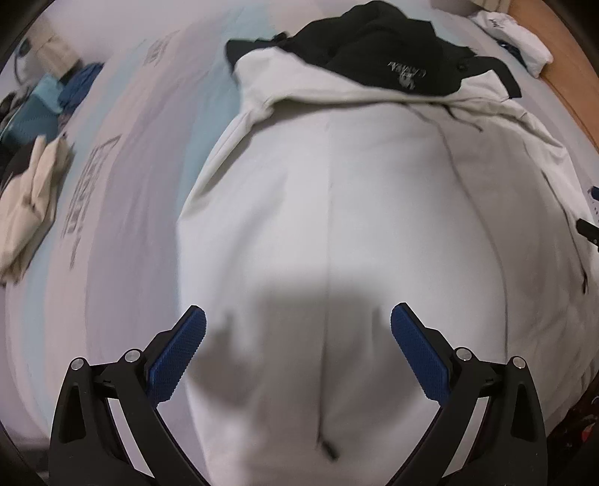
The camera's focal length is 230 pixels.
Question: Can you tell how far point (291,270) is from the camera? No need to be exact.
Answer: It's 7 inches away.

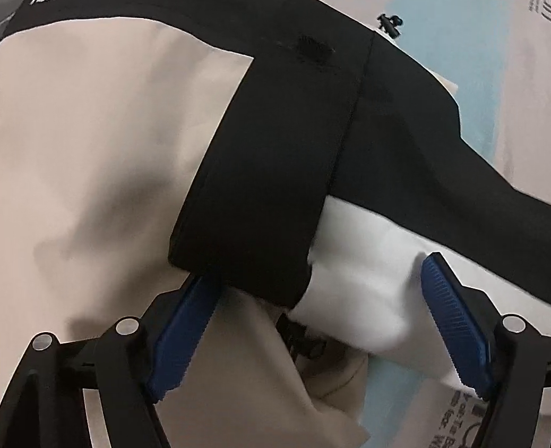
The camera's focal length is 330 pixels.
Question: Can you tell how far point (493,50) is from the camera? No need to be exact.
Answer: It's 10 inches away.

